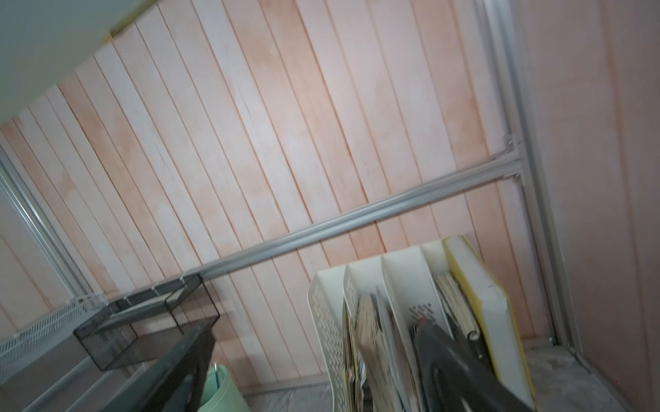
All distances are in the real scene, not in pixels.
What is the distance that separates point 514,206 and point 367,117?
1.065 feet

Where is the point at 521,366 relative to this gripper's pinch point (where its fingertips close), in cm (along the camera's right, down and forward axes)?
(27.2, 15.6, 21.8)

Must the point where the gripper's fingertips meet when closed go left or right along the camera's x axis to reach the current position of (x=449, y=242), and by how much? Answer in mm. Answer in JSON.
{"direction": "right", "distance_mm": 239}

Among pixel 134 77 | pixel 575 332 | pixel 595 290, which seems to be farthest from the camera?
pixel 134 77

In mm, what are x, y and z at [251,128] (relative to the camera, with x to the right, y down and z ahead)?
(-154, -155, 512)

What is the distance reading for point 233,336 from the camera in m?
0.691

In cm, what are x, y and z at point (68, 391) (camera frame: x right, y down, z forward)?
(-65.7, 45.7, 60.0)

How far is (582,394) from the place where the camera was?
1.271ft

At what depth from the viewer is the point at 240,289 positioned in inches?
25.13

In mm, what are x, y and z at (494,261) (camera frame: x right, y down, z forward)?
(361, 111, 480)

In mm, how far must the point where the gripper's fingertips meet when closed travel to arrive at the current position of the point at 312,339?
605

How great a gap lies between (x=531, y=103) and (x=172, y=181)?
75.5 centimetres

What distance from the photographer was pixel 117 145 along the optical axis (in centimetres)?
59.4

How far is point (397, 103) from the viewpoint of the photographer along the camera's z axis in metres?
0.441

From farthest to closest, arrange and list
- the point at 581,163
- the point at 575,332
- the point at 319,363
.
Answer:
the point at 319,363 > the point at 575,332 > the point at 581,163

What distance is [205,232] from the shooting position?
61.0 centimetres

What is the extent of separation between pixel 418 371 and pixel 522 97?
0.481 m

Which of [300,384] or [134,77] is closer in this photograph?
[134,77]

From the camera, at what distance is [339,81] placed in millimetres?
452

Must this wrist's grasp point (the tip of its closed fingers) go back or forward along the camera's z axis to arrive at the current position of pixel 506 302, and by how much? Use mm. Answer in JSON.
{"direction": "forward", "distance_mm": 196}

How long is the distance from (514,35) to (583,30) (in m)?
0.111

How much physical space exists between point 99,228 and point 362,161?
0.779m

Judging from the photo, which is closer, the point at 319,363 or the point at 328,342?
the point at 328,342

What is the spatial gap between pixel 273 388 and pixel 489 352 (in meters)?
0.609

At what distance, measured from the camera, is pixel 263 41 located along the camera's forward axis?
0.461 m

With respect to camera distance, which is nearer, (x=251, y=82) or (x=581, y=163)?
(x=581, y=163)

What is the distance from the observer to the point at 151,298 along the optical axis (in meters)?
0.637
